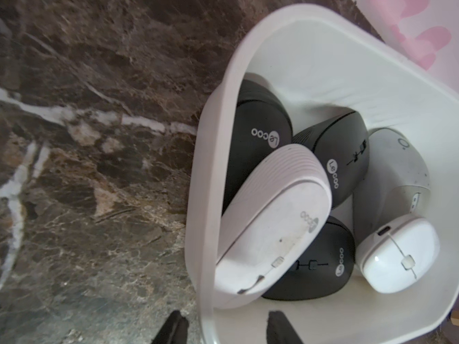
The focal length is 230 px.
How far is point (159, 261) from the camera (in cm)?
14.4
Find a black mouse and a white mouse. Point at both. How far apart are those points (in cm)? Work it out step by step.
Black mouse: at (317, 275), depth ≈ 16.7 cm
White mouse: at (397, 252), depth ≈ 15.4 cm
Gap in the image plane ≈ 5.2 cm
Depth gap = 16.7 − 15.4 = 1.3 cm
Distance = √(gap in the image plane² + depth gap²) = √(5.2² + 1.3²) = 5.4 cm
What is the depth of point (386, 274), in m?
0.161
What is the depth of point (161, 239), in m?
0.143
